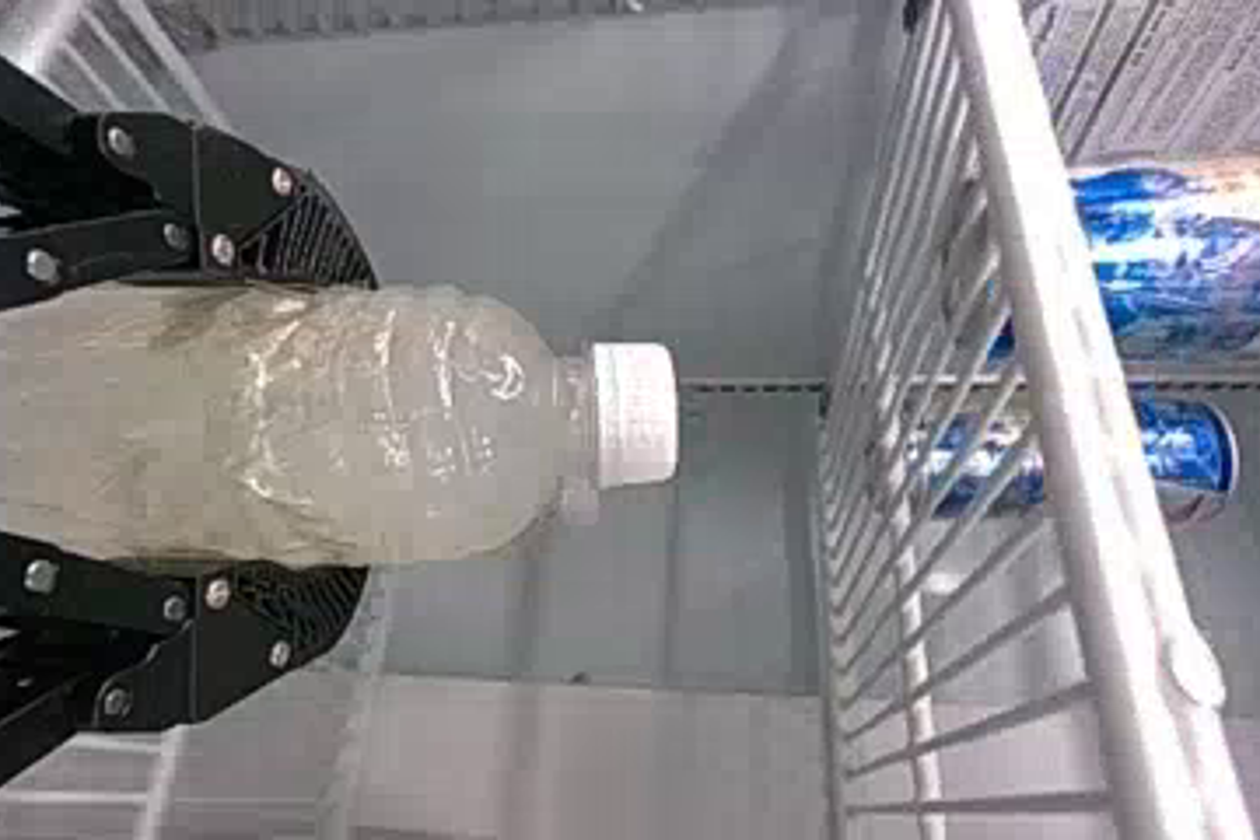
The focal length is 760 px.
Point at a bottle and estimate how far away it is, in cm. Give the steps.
Position in the image: (358, 428)
Edge pixels: (334, 288), (334, 561)
Size in pixels = 561 - 288 = 273 px
True size: about 5.4 cm
Depth = focal length * true size / size in pixels = 760 * 5.4 / 273 = 15.0 cm
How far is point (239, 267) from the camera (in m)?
0.139
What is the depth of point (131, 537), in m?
0.139
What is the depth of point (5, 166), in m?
0.109
